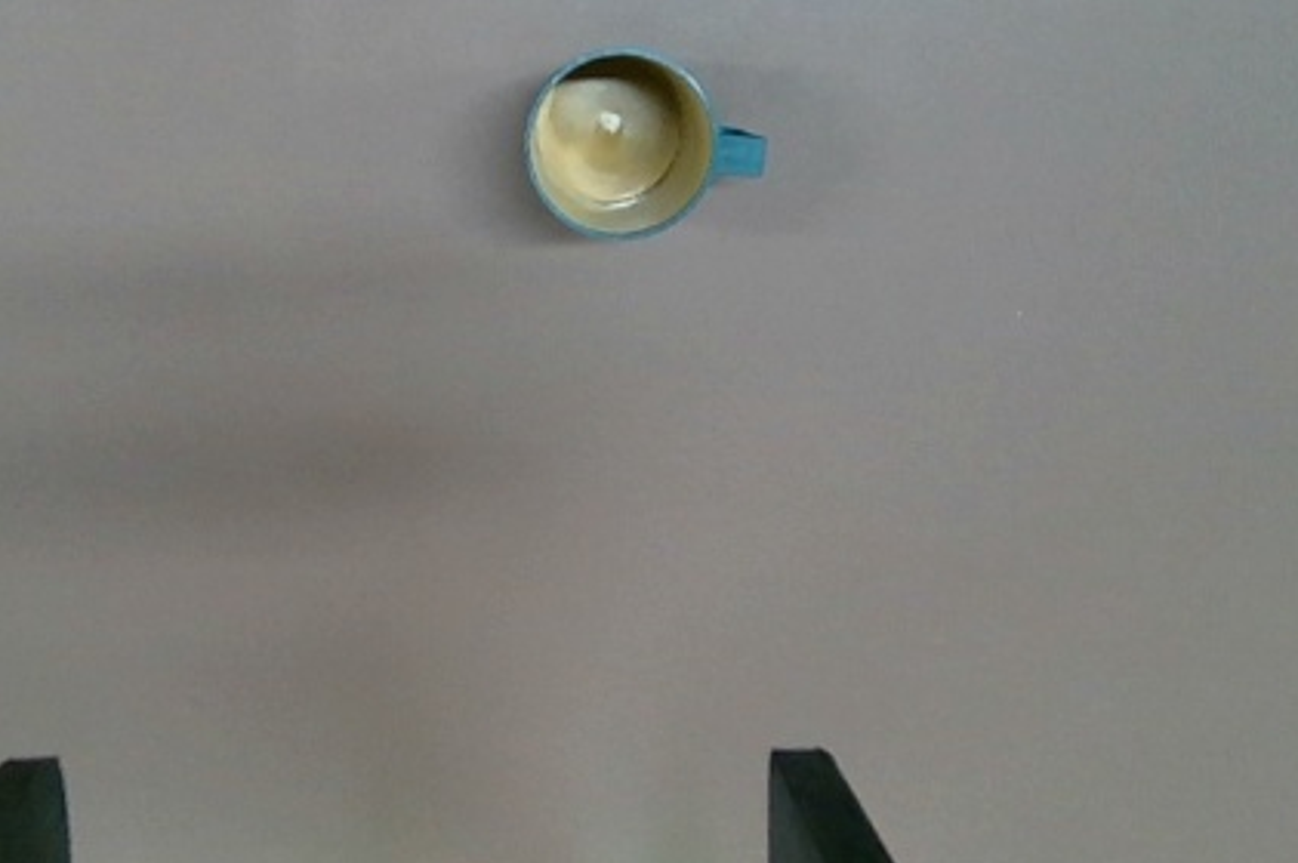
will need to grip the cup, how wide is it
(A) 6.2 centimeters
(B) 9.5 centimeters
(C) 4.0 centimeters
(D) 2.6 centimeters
(B) 9.5 centimeters
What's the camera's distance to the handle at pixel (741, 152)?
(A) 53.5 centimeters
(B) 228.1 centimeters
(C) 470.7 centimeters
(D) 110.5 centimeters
(A) 53.5 centimeters
